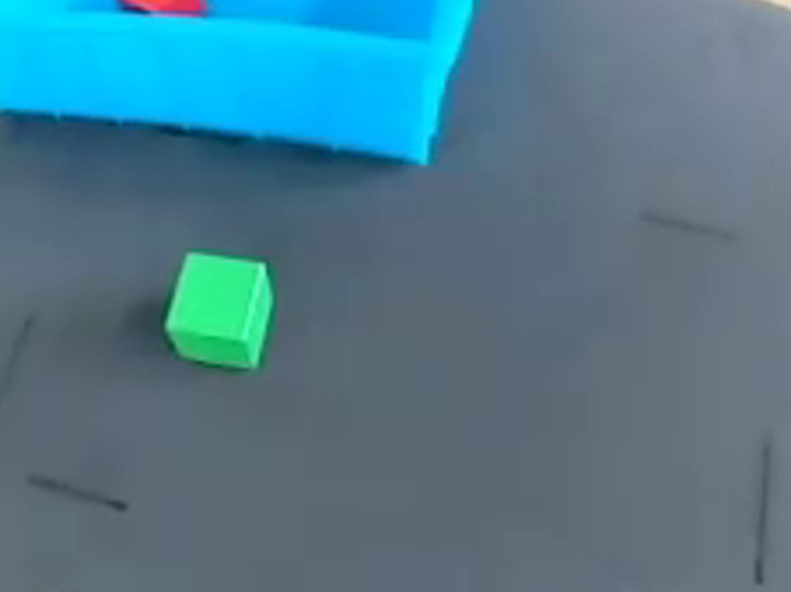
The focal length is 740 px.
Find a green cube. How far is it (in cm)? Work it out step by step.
Location: (218, 317)
Endpoints: (171, 298), (266, 322)
Size in pixels = sqrt((266 - 171)**2 + (322 - 298)**2) = 98 px
True size ~ 3.5 cm
Distance = focal length * true size / size in pixels = 740 * 3.5 / 98 = 26.4 cm
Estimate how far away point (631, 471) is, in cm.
26.2
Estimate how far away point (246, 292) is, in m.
0.26
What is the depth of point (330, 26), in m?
0.34
